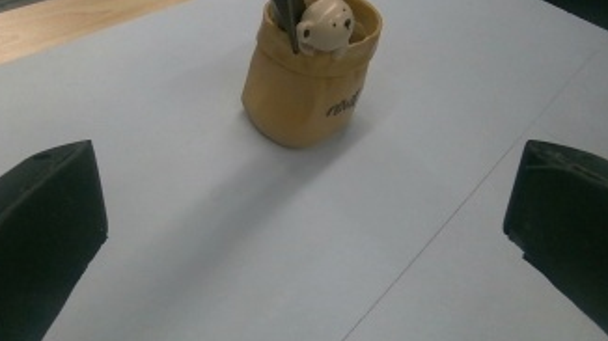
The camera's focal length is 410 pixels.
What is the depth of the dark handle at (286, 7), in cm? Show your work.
True size ~ 1.5 cm
Edges: (274, 12), (302, 2)
Apparent size = sqrt((302 - 274)**2 + (12 - 2)**2) = 30 px
Depth = focal length * true size / apparent size = 410 * 1.5 / 30 = 20.5 cm
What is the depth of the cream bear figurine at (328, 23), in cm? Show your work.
True size ~ 3.1 cm
Edges: (310, 55), (343, 1)
Apparent size = sqrt((343 - 310)**2 + (55 - 1)**2) = 63 px
Depth = focal length * true size / apparent size = 410 * 3.1 / 63 = 20.2 cm
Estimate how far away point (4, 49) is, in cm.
33.0
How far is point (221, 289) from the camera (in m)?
0.212
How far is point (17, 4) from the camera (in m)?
1.338
